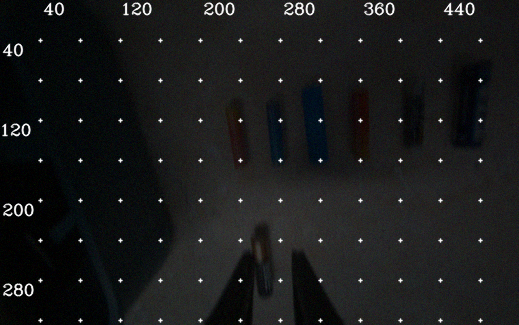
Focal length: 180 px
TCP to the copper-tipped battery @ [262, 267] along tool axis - 3 cm
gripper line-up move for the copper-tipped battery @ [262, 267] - left: 0 cm, down: 5 cm
